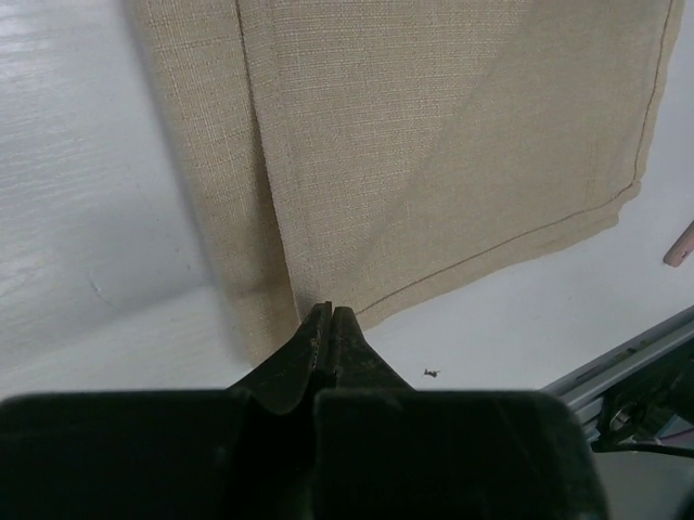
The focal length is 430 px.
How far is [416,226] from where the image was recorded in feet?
0.66

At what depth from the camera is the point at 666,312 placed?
1.198ft

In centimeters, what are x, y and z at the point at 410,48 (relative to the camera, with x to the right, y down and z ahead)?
(2.3, -8.4, 16.2)

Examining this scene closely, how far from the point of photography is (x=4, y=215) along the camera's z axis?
0.430 ft

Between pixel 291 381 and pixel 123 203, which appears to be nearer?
pixel 291 381

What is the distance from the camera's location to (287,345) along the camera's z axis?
0.339 feet

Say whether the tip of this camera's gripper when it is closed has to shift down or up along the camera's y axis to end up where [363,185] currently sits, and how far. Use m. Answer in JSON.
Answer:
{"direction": "up", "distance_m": 0.049}

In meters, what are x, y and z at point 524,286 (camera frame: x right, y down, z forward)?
(0.108, 0.013, 0.262)

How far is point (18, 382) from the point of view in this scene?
153 millimetres

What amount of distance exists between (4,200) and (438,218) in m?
0.17

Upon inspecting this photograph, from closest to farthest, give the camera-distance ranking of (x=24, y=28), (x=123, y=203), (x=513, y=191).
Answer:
(x=24, y=28), (x=123, y=203), (x=513, y=191)

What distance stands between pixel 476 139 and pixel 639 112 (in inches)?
4.72

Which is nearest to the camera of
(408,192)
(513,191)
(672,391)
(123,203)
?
(123,203)

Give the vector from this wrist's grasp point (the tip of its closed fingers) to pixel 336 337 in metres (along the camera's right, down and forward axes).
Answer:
(0.002, 0.002, -0.042)

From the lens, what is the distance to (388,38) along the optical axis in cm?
15.7

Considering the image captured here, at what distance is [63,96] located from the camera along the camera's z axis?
12.5 centimetres

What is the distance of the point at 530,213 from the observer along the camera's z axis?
0.770 feet

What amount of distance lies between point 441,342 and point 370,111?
0.466 ft

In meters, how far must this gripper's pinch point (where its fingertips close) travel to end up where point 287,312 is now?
0.04

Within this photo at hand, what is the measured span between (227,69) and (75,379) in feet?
0.42

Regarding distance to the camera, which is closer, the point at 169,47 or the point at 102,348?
the point at 169,47

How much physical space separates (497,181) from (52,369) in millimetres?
210

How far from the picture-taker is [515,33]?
7.12 inches

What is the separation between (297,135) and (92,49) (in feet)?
0.22

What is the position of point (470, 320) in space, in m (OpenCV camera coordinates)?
(0.071, 0.032, 0.252)

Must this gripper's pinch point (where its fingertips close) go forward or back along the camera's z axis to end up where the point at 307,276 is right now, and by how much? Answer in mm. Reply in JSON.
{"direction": "forward", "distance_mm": 28}

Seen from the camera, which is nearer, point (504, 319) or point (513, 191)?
point (513, 191)
